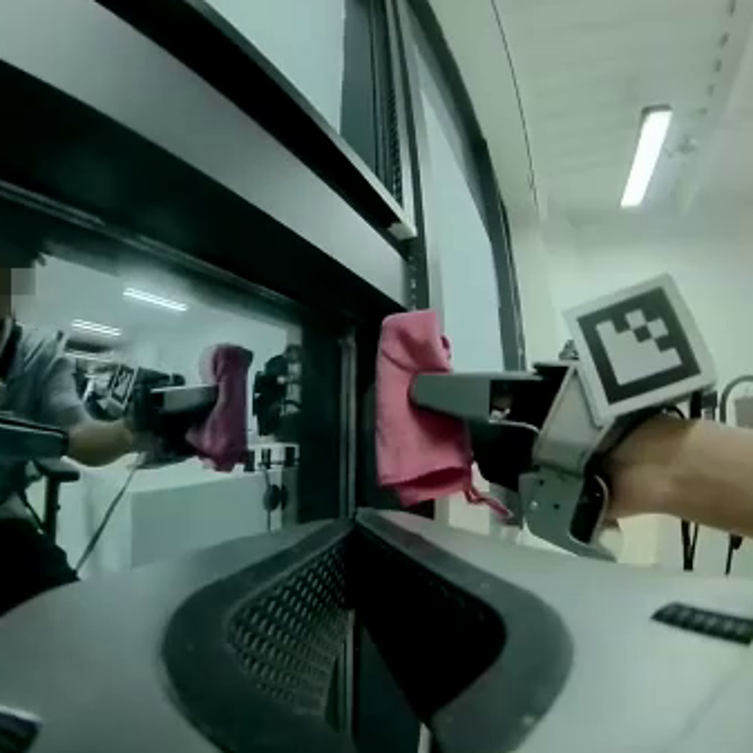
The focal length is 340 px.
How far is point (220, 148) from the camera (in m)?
0.158
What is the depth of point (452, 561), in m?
0.074
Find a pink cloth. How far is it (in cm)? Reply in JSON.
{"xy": [423, 450], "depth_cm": 24.9}
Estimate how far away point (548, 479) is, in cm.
17.8
